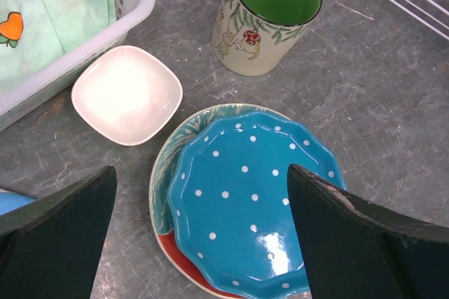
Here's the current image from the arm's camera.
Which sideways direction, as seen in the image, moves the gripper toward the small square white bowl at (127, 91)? left
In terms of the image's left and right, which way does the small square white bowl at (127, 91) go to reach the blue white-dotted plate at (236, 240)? right
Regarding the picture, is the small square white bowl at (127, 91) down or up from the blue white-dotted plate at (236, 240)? up
